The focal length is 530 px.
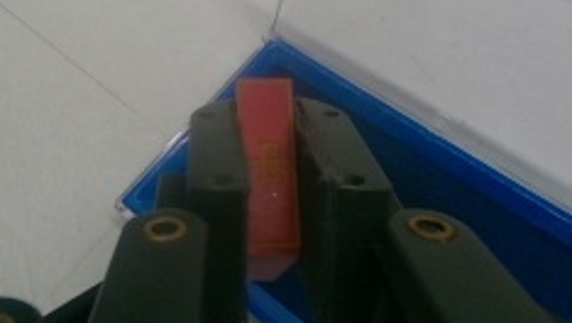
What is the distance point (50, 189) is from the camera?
0.622 feet

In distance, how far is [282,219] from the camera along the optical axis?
9.3 centimetres

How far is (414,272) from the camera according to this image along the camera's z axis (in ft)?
0.219

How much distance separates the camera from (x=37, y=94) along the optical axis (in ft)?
0.673

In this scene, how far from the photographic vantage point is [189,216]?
74mm

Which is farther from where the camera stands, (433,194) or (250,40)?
(250,40)

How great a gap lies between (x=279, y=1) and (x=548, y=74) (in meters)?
0.107

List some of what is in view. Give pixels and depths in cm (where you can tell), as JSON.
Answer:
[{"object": "open clear case", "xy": [482, 199]}, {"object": "thin red block", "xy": [270, 177], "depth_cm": 9.5}]

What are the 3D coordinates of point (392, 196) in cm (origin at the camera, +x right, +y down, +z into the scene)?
(1.5, 0.5, 7.9)

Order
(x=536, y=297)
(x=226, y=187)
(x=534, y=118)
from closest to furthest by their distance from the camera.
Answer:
(x=226, y=187)
(x=536, y=297)
(x=534, y=118)

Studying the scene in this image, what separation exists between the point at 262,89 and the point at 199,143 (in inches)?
0.98

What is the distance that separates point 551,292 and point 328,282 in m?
0.112

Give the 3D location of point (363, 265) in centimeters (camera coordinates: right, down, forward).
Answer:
(1.1, 1.5, 8.0)

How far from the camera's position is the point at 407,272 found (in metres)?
0.068

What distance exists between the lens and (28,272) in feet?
0.584

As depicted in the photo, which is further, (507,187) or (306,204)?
(507,187)

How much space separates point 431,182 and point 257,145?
0.096m

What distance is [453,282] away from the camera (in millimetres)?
65
